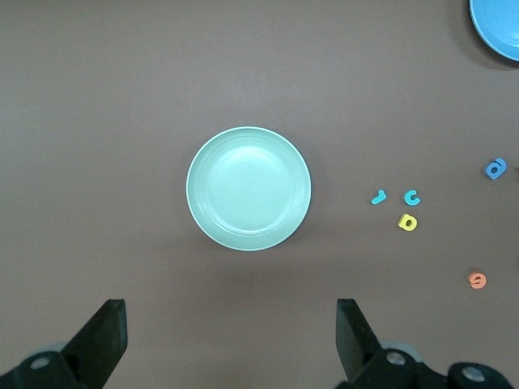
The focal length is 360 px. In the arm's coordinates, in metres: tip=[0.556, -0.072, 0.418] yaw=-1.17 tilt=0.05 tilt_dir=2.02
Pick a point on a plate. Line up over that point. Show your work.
Plate: pixel (248, 184)
Spot straight below the gripper: (260, 187)
Gap right in the picture ≈ -0.019 m
Gap up in the picture ≈ 0.005 m
Picture right, in the arm's axes = (cos(yaw), sin(yaw)) = (cos(-1.17), sin(-1.17)) = (0.390, -0.921)
Picture up, in the arm's axes = (-sin(yaw), cos(yaw)) = (0.921, 0.390)
Move = gap right * picture right + gap up * picture up = -0.019 * (0.390, -0.921) + 0.005 * (0.921, 0.390) = (-0.003, 0.019) m
New position = tip + move = (0.556, -0.072) + (-0.003, 0.019) = (0.553, -0.053) m
Length of the move = sqrt((-0.003)^2 + 0.019^2) = 0.019 m
Lined up already (within 0.02 m)? 0.019 < 0.02, so yes
